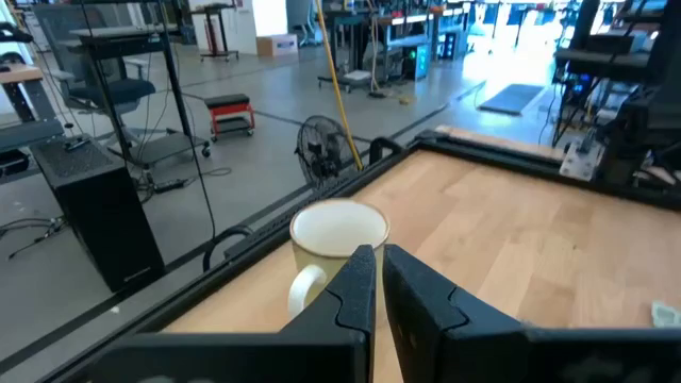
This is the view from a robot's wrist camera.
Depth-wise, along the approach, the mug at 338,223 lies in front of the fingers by 23.2 cm.
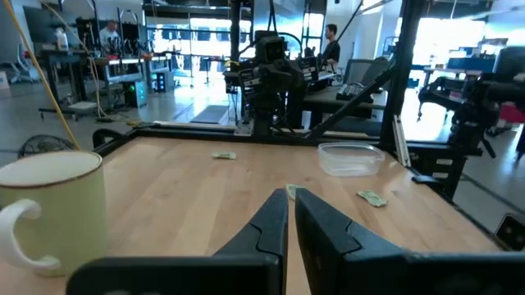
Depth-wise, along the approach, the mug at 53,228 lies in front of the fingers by 13.6 cm.
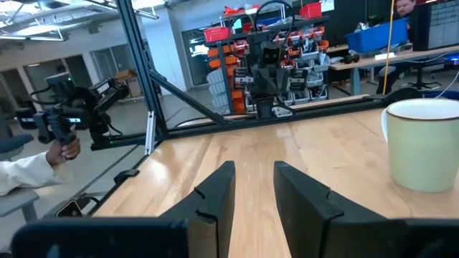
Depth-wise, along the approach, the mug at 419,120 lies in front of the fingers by 18.8 cm.
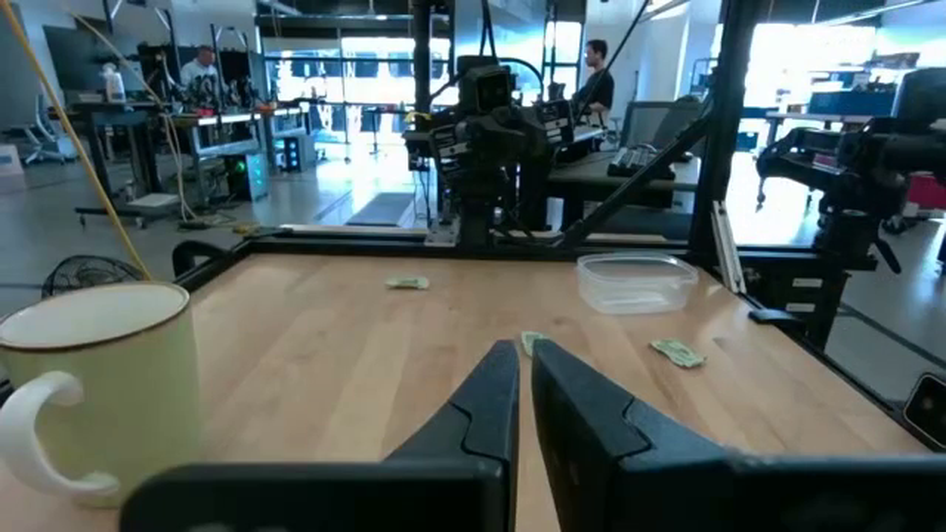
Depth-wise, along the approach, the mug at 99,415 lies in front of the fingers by 13.4 cm.
